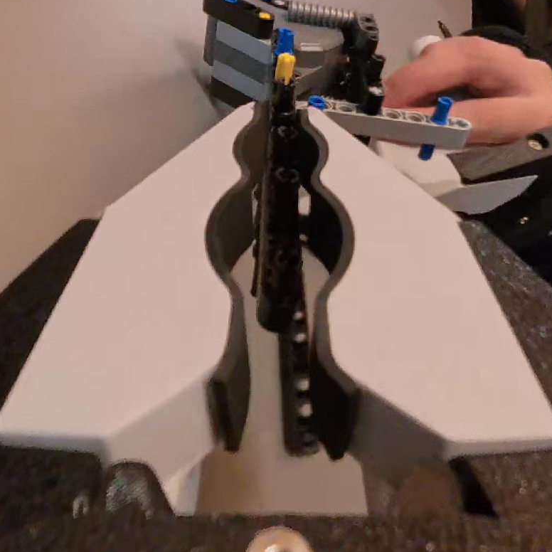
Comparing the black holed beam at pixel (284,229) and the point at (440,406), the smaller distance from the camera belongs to the point at (440,406).
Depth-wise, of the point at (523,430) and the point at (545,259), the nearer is the point at (523,430).
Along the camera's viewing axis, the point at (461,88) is 27.3 centimetres out.
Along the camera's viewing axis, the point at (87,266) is 8.8 centimetres out.
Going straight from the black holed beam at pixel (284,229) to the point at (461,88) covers 18.7 centimetres.
